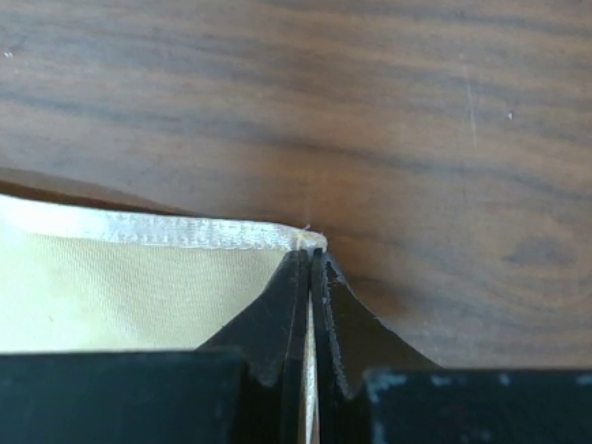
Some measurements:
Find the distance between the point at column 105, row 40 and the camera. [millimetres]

Its depth is about 142 mm.

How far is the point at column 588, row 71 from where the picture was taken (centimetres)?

Around 14 cm.

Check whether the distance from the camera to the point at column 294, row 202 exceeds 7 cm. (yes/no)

Yes.

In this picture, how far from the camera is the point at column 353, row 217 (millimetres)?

It's about 152 mm away.

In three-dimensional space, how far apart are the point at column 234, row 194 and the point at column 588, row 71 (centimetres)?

Roughly 10 cm.

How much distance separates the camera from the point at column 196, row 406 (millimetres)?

Estimated at 33 mm.

